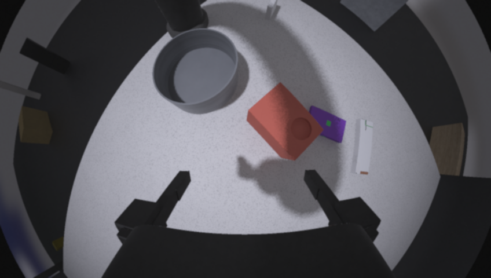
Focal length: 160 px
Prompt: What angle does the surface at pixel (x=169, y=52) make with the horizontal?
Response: roughly 90 deg

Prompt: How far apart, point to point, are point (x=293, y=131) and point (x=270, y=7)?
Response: roughly 0.249 meters

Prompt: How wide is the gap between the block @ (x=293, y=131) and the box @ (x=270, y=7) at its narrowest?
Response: roughly 0.183 meters

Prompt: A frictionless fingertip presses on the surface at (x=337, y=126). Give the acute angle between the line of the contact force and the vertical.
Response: roughly 0 deg

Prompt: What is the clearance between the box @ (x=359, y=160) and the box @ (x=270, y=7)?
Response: roughly 0.271 meters

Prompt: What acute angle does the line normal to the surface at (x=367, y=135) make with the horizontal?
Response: roughly 90 deg

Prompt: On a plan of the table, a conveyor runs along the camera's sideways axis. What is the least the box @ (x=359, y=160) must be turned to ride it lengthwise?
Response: roughly 80 deg

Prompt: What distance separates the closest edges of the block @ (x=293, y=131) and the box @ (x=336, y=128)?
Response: roughly 0.007 meters

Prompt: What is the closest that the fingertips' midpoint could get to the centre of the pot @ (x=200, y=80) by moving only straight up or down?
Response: roughly 0.161 meters

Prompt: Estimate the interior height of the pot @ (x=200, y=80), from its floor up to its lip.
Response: roughly 0.054 meters

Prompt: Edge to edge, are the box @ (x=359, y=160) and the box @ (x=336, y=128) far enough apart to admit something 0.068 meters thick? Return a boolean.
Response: false

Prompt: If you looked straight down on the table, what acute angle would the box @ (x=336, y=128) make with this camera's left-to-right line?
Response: roughly 19 deg

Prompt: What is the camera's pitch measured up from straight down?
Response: roughly 4 deg

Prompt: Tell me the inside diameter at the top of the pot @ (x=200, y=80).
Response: roughly 0.126 meters

